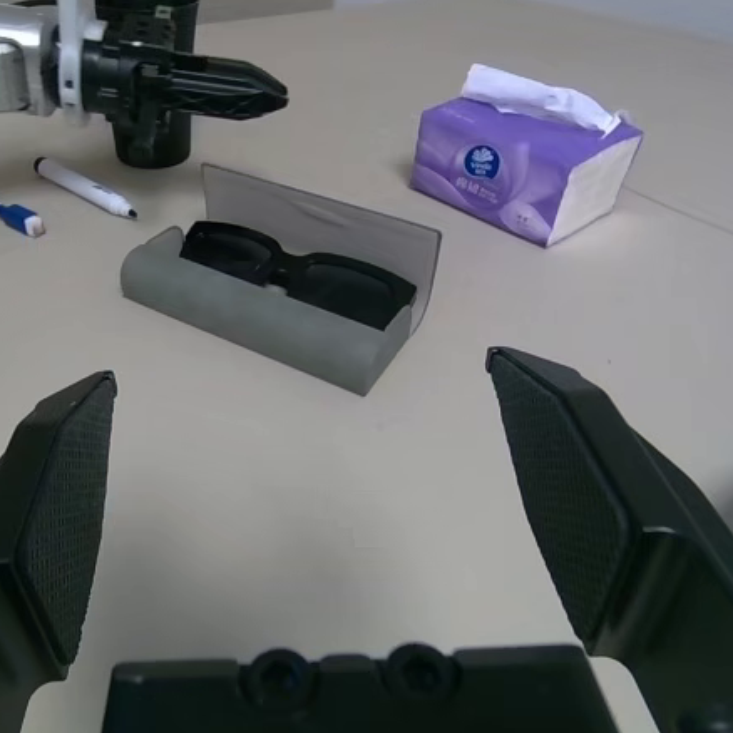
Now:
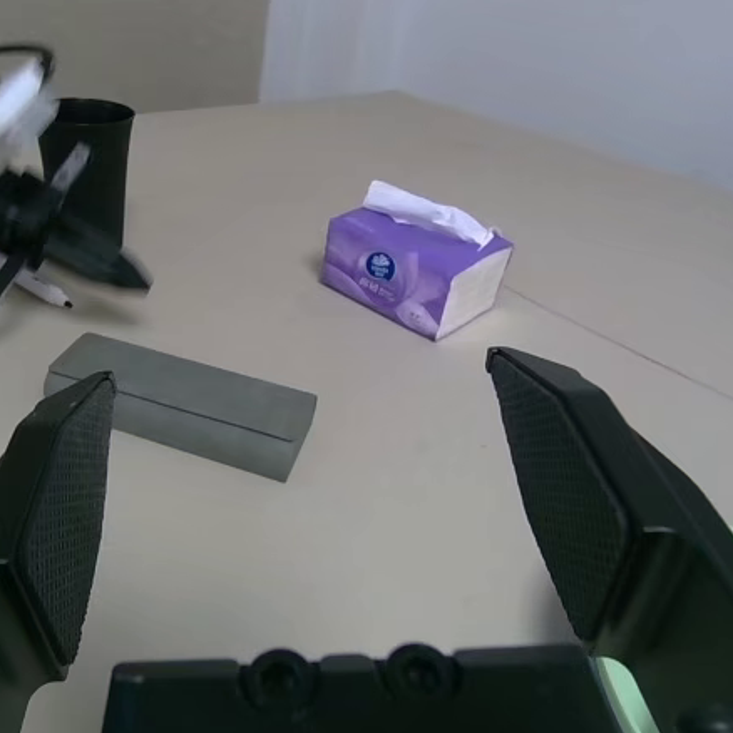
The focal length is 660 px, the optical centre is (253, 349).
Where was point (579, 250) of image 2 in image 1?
[715, 147]
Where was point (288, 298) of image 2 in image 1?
[374, 204]
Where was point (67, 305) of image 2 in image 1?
[131, 214]
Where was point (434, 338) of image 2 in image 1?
[544, 245]
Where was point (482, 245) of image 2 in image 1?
[606, 132]
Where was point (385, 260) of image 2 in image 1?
[488, 154]
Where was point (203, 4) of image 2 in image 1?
out of view
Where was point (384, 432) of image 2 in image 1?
[488, 346]
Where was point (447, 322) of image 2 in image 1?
[561, 225]
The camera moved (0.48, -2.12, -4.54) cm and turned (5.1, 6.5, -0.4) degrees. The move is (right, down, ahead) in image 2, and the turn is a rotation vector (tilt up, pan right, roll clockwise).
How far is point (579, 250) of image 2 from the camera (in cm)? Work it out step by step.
Same point in image 1: (715, 147)
Lens distortion: too large to triangulate
Depth by eye ≈ 70.0 cm
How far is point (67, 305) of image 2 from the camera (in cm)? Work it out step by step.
Same point in image 1: (131, 214)
Lens distortion: small
Corrected for the turn = (131, 214) rotated by (-5.1, -6.5, 0.4) degrees = (55, 270)
Disparity in y = 270 - 305 = -35 px
Pixels from centre = 270 - 349 = -79 px
Depth = (focal length × move down - pixels from centre × move ahead) / disparity = (660 × (-2.12) - (-79) × (-4.54)) / (-35) = (-1399.2 - 358.66) / (-35) = -1757.86 / (-35) = 50.2 cm
